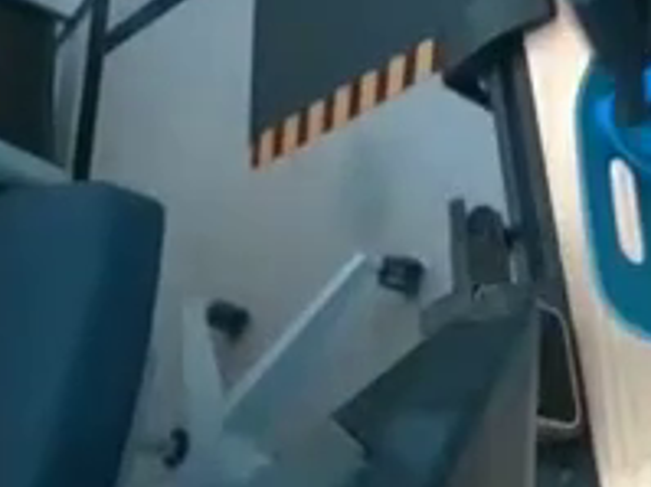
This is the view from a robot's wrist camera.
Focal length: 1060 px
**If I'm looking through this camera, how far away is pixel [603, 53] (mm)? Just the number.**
243

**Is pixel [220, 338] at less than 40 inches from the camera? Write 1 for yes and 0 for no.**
0

